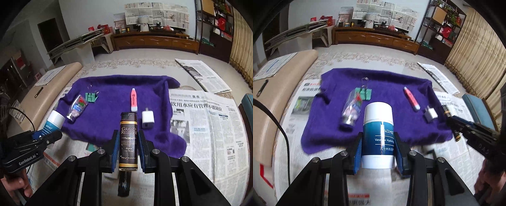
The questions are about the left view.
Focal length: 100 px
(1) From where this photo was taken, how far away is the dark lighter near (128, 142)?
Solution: 10.6cm
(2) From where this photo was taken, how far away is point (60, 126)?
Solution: 15.0cm
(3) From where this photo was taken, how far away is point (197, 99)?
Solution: 23.7cm
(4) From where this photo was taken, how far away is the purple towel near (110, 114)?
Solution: 25.2cm
